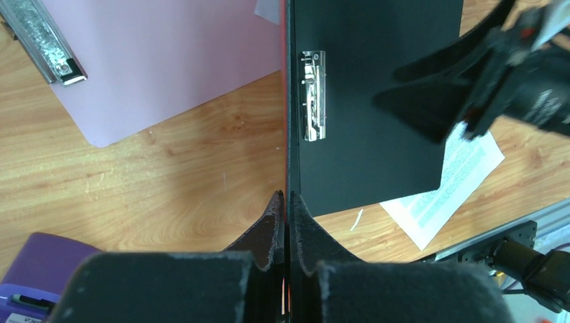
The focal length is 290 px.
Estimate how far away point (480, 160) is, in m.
0.47
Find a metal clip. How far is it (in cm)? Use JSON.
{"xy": [313, 57], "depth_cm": 31.7}
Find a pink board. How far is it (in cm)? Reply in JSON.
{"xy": [167, 53], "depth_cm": 27.3}
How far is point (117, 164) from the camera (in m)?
0.28
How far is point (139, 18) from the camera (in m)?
0.26
